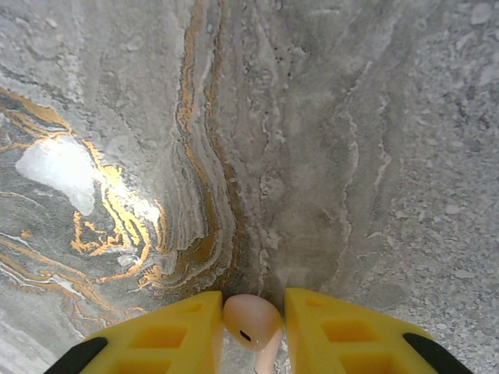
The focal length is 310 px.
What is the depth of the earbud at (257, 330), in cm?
8.7
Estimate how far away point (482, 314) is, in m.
0.094
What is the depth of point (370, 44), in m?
0.065
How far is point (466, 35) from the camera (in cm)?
6.4
